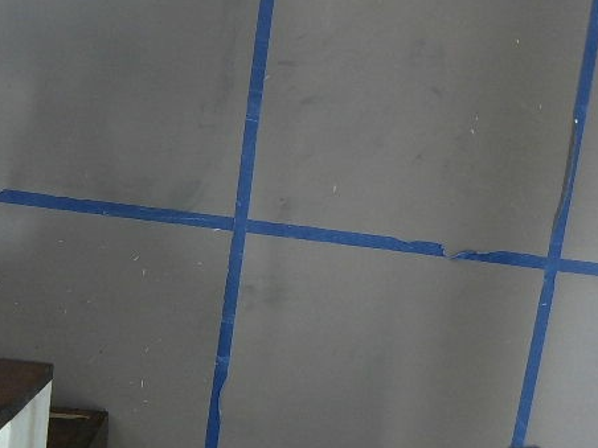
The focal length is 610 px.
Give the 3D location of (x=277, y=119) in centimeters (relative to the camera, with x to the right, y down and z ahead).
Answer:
(-1.6, -7.5, 44.6)

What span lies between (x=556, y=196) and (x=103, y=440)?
383 mm

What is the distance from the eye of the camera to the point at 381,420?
476mm

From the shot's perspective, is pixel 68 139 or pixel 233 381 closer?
pixel 68 139

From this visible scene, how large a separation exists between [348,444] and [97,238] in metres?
0.249

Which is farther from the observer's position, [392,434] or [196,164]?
[392,434]

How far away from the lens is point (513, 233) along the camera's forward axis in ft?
1.536

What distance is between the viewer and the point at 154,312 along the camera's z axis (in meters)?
0.453

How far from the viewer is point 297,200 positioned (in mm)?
453

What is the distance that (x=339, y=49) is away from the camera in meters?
0.444

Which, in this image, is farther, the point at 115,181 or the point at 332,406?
the point at 332,406

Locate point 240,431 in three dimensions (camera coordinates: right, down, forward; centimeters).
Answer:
(-4.5, 16.0, 46.8)

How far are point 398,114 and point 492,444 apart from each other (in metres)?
0.267

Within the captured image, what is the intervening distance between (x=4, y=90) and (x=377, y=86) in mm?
266

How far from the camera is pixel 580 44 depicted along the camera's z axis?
457 millimetres

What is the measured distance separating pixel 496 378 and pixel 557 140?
18.5 cm

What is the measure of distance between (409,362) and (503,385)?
0.250ft

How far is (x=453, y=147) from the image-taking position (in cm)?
45.8

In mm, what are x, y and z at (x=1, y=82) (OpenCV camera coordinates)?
(-210, -100, 428)

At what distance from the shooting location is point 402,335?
1.541 ft

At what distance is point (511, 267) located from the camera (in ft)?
1.545
